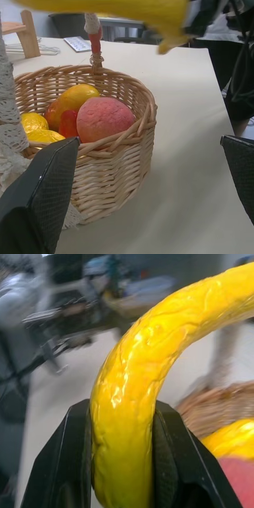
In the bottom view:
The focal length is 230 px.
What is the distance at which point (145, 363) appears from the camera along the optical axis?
0.07 metres

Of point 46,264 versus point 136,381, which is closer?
point 136,381

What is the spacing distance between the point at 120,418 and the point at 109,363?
0.02 m

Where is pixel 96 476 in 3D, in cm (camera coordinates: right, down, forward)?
(-0.9, 2.9, 7.0)

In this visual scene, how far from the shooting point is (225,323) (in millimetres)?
90

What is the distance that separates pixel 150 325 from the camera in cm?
7.8

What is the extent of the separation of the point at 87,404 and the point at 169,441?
3.2 centimetres

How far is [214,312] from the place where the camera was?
0.276 ft

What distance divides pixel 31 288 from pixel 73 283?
7.7cm

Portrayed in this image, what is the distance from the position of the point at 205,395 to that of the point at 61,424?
0.18 metres

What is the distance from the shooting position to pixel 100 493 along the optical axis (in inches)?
2.75

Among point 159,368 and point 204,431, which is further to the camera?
point 204,431

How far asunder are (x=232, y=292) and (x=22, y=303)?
0.26 meters

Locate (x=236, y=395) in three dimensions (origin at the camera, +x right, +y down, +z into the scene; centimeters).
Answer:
(10.9, 1.4, 24.4)

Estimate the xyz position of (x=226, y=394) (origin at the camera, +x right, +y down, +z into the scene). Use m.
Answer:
(0.096, 0.014, 0.238)

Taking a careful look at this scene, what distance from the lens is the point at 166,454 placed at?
6.3cm

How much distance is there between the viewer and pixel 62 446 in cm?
6.0

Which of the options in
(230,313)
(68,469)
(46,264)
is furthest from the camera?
(46,264)

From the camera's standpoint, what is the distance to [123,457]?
6.7cm

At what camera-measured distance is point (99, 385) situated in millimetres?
76

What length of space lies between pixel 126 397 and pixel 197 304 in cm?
4.2

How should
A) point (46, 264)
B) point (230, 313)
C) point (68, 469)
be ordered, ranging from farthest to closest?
point (46, 264)
point (230, 313)
point (68, 469)
